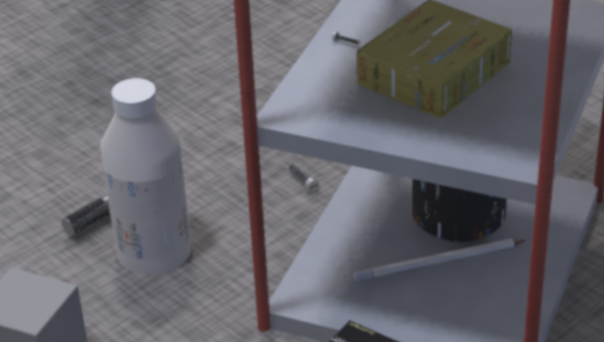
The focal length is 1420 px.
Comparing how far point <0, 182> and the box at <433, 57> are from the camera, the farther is point <0, 182>.
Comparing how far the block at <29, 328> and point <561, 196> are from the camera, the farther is point <561, 196>.
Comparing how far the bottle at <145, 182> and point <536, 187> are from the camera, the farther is the bottle at <145, 182>.
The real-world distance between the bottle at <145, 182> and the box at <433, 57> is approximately 234 mm.
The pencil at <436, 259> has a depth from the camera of 1037 mm.
